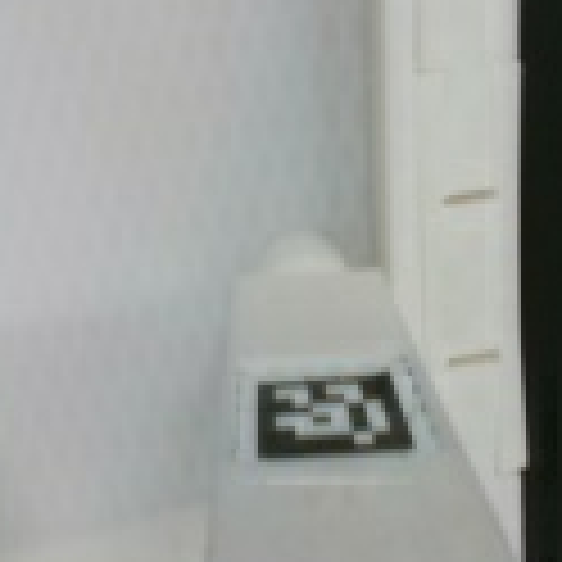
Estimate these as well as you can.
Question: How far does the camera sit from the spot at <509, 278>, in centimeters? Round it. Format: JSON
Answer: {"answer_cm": 15}

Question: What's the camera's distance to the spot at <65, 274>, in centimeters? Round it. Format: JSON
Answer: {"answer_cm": 18}

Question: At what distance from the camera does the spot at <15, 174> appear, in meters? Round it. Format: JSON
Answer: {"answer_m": 0.17}

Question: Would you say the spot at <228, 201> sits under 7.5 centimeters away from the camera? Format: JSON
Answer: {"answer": false}

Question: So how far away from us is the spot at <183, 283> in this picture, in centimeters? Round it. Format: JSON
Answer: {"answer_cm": 18}

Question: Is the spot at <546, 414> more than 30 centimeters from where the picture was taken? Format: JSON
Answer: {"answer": false}

